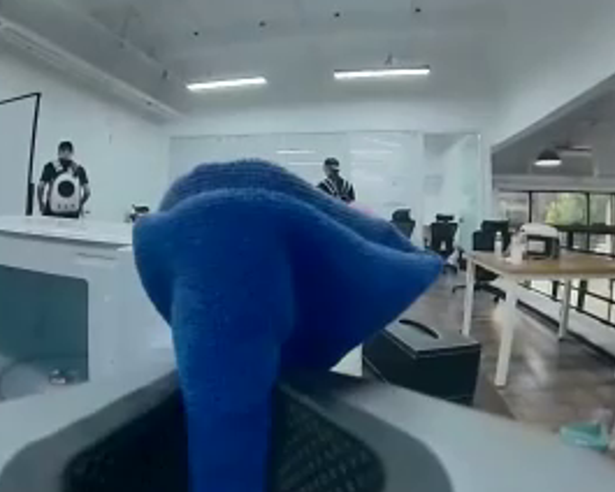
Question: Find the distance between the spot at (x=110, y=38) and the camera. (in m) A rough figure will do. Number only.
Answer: 3.71

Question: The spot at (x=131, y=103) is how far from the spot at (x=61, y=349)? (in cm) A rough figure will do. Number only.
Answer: 561

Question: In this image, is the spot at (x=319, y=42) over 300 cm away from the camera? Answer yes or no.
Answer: yes

